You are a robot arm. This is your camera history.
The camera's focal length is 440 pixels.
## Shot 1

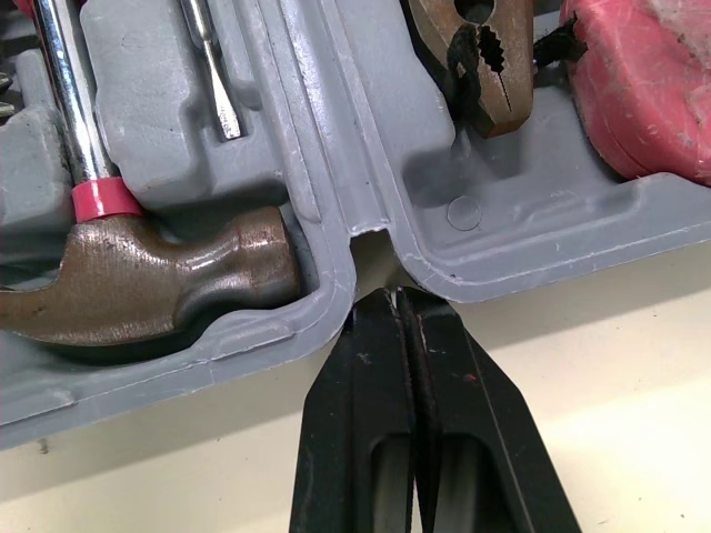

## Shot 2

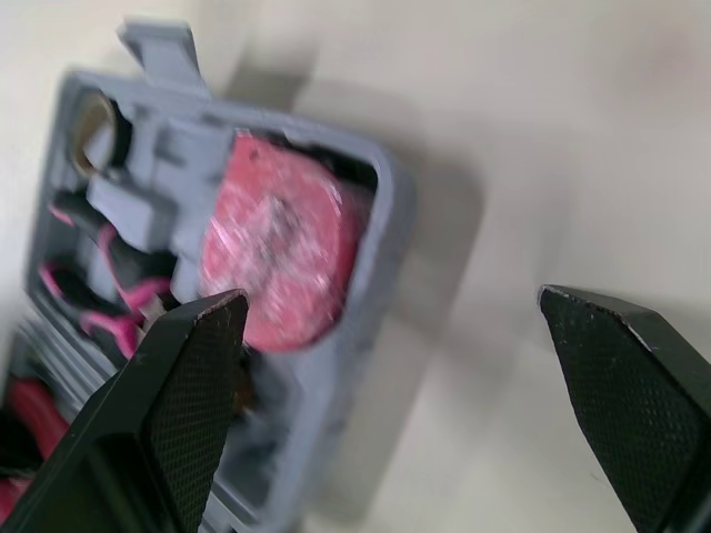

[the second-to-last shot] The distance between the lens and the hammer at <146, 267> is 9 cm.
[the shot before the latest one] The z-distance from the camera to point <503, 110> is 9 cm.
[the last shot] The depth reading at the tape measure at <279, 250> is 12 cm.
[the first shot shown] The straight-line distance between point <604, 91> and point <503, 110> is 2 cm.
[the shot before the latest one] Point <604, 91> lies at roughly 9 cm from the camera.
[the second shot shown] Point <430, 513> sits 11 cm from the camera.
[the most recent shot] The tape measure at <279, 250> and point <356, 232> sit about 2 cm from each other.
